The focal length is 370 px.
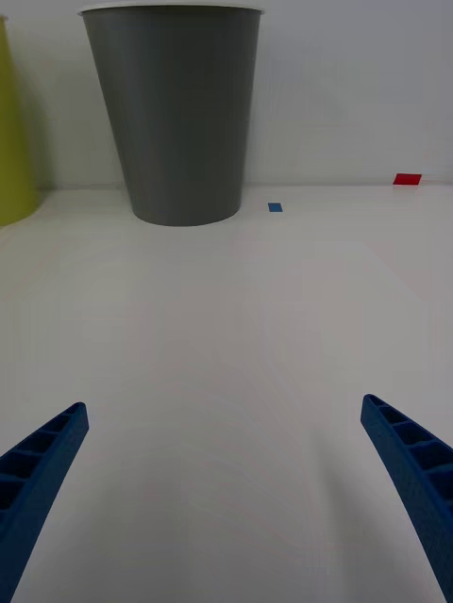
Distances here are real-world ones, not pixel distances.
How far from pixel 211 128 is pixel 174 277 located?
7.15 inches

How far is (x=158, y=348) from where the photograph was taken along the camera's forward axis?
28.3 centimetres

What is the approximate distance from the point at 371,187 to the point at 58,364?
562 millimetres

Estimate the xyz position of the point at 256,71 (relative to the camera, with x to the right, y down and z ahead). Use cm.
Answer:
(4.5, -33.4, 52.9)

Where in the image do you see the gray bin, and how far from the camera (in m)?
(174, 114), 0.398 m

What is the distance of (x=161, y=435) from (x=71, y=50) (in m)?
0.552

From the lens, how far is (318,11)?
491 mm

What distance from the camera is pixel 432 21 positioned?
503 millimetres

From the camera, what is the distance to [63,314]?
1.053 feet

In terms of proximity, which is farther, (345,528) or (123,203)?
(123,203)

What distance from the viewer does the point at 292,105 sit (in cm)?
55.8

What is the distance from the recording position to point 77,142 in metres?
0.584

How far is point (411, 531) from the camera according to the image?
0.568 feet

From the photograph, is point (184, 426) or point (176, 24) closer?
point (184, 426)

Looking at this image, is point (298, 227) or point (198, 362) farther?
point (298, 227)

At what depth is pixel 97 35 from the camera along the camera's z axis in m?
0.373

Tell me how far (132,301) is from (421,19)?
1.793 feet

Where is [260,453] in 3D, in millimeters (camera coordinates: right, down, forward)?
(20, 85, 208)
